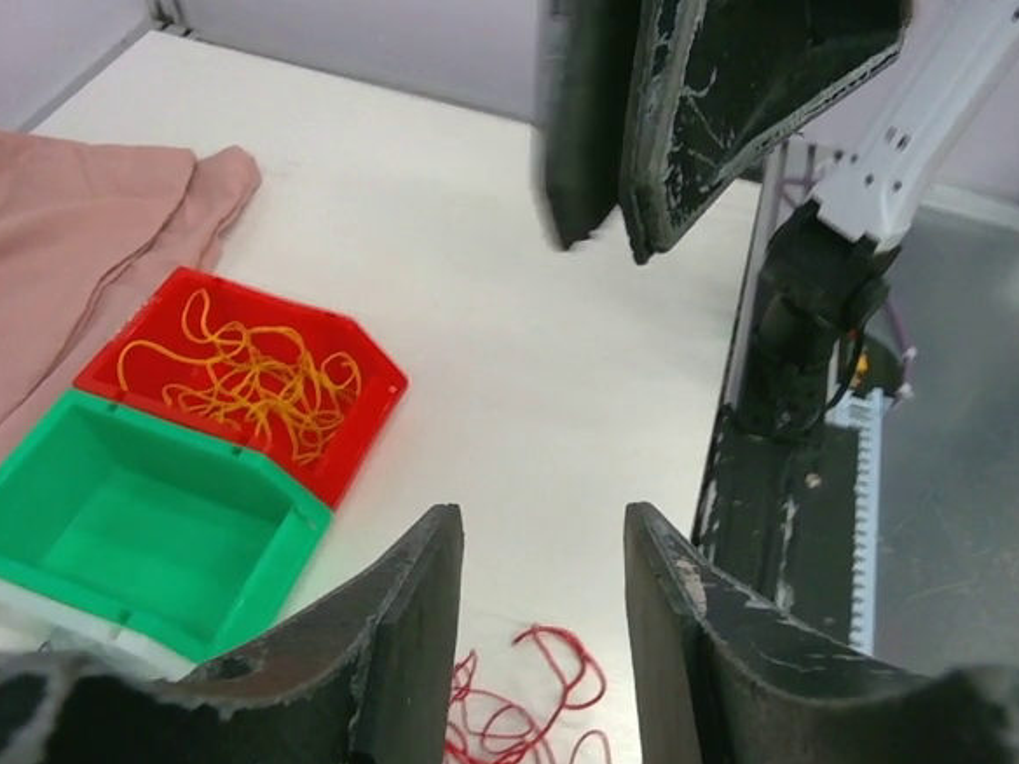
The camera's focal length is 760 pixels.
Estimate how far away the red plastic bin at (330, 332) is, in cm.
51.5
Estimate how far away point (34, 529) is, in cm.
47.0
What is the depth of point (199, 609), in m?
0.481
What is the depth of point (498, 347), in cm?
62.7
